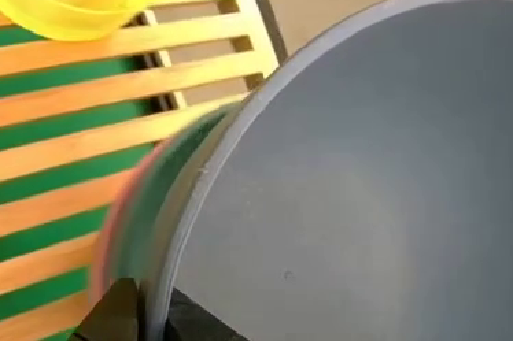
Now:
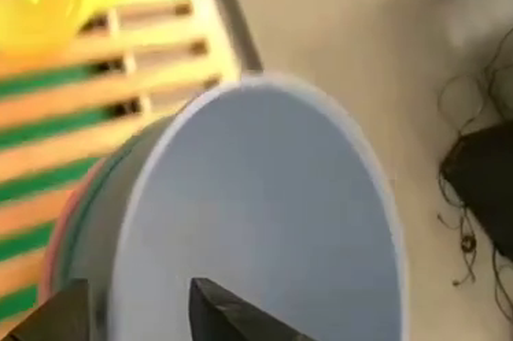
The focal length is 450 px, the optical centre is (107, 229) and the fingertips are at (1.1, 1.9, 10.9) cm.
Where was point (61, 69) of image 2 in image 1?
[104, 60]
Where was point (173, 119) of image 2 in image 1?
[246, 100]
